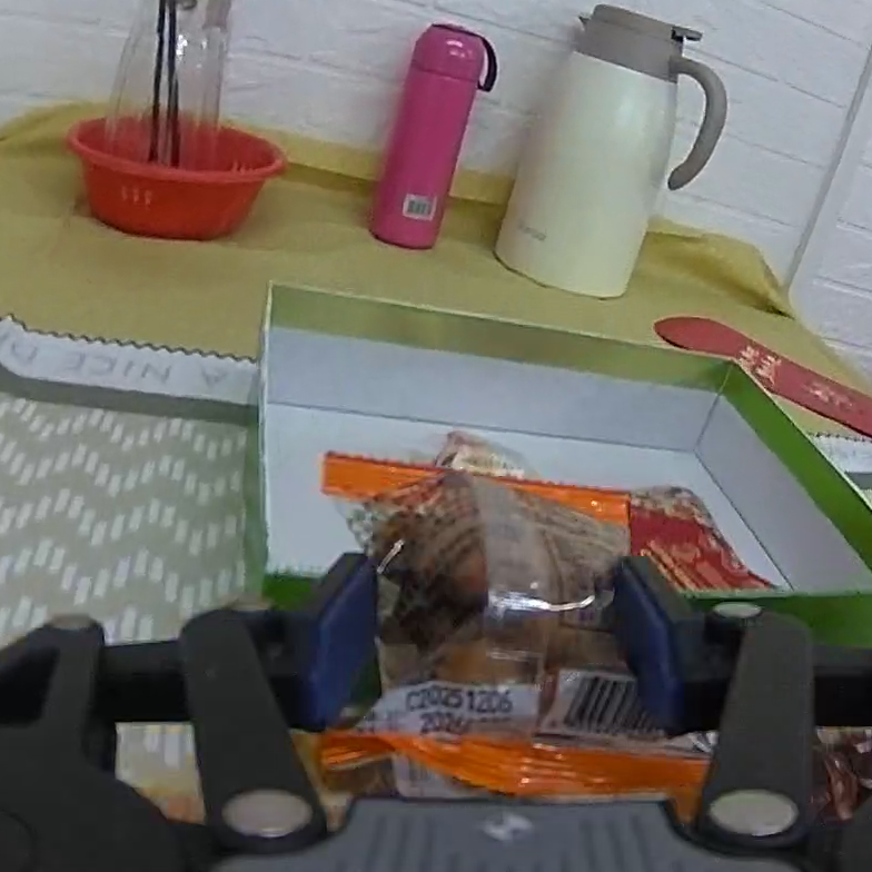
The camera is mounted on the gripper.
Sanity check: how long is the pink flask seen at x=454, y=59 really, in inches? 8 inches.
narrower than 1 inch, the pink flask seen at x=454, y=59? No.
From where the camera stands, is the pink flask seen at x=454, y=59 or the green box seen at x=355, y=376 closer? The green box.
